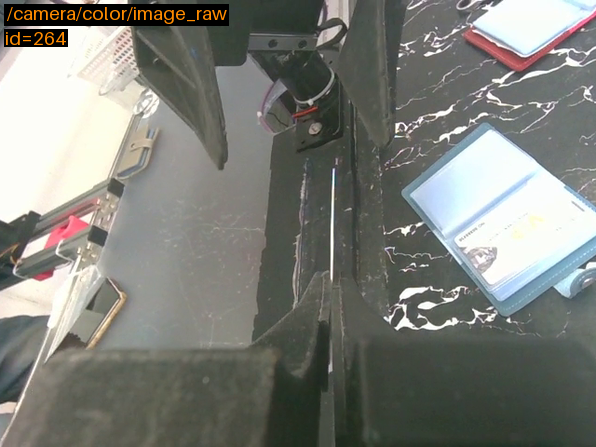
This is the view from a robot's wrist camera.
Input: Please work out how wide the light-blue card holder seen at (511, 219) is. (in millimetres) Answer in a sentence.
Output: Measured across, the light-blue card holder seen at (511, 219) comes to 102 millimetres.
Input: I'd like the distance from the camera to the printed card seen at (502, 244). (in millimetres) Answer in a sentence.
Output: The depth at the printed card seen at (502, 244) is 316 millimetres.
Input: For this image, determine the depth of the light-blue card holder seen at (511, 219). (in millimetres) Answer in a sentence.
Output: The camera is separated from the light-blue card holder seen at (511, 219) by 321 millimetres.
